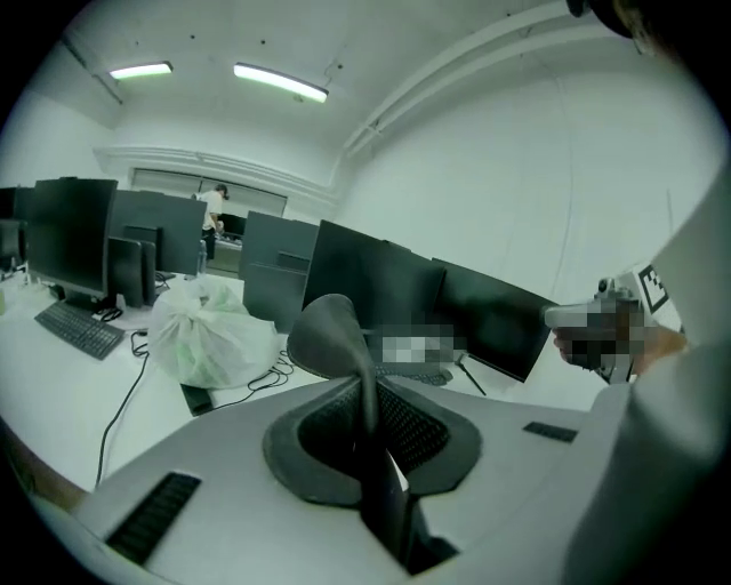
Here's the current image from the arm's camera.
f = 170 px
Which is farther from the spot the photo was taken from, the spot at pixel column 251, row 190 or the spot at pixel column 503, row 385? The spot at pixel column 251, row 190, I'd say.
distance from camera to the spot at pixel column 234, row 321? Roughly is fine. It's roughly 1 ft from the lens.
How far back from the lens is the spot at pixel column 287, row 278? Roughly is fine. 2 ft, roughly.
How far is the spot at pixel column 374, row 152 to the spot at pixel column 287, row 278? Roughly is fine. It comes to 10 ft.
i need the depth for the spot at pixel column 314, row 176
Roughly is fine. Around 9 ft.
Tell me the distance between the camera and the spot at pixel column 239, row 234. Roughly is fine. 8 ft from the camera.
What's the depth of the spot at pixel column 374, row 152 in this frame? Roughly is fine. About 8 ft.
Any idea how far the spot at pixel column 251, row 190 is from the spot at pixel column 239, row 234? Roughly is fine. 3 ft or so.
